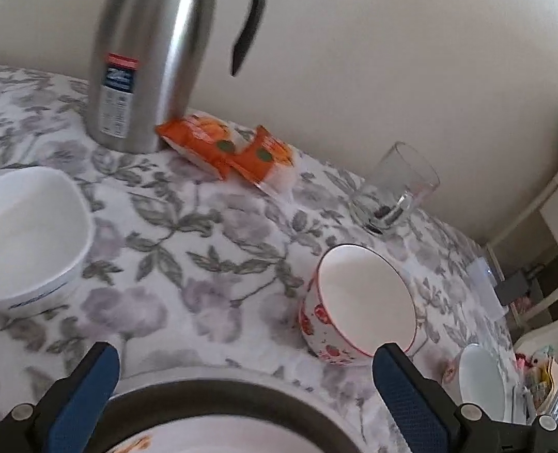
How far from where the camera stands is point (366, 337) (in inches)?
11.87

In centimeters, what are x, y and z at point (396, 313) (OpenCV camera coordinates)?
(11.7, 8.2, 29.0)

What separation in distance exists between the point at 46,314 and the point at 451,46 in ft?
1.969

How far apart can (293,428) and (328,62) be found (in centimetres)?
45.2

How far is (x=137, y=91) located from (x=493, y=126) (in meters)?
0.570

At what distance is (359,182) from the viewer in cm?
51.2

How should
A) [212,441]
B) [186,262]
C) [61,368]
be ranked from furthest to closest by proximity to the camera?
[186,262] > [61,368] > [212,441]

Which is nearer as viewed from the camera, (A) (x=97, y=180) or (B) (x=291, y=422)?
(B) (x=291, y=422)

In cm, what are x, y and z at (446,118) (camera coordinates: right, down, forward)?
(29.0, -19.0, 47.2)

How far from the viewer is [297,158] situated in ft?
1.312

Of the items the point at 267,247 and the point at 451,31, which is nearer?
the point at 267,247

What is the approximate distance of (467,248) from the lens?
1.870ft

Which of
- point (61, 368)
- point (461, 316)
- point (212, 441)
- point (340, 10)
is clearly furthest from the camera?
point (461, 316)

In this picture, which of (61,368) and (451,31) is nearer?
(61,368)

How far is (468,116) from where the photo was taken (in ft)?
1.516

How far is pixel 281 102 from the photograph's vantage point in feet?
1.536

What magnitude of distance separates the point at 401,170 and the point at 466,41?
0.885ft

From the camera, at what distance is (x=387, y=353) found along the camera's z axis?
99mm

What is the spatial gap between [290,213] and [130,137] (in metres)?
0.203

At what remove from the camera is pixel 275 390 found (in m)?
0.172

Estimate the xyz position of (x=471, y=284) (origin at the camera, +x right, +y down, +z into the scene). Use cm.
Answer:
(35.1, 9.5, 49.1)

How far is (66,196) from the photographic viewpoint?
0.199 m

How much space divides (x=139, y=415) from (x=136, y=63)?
295 mm
